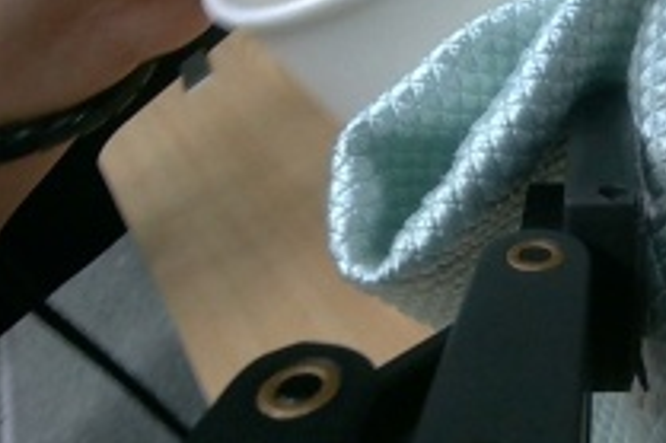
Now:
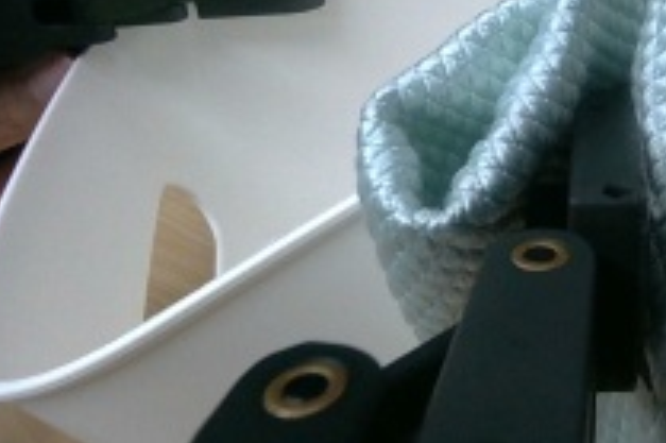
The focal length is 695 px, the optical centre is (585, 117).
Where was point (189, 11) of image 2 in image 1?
out of view
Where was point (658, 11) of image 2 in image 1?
moved
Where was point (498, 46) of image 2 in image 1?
moved
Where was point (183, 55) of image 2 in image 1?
out of view
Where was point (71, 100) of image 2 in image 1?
out of view
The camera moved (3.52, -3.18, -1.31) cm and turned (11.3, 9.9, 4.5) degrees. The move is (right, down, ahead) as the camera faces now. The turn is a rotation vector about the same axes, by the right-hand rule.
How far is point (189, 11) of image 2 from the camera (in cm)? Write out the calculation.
In image 1: out of view, so can't triangulate
Estimated depth ≈ 22.9 cm
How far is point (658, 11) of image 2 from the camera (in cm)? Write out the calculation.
In image 1: it moved, so can't triangulate
Estimated depth ≈ 9.3 cm
